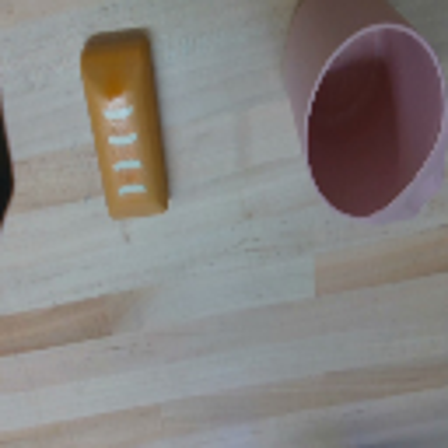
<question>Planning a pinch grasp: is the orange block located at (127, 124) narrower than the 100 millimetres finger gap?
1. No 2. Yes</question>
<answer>2</answer>
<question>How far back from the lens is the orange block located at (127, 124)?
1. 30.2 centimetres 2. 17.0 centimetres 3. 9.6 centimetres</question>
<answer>1</answer>
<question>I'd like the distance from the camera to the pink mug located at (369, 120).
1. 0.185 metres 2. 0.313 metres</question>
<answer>2</answer>
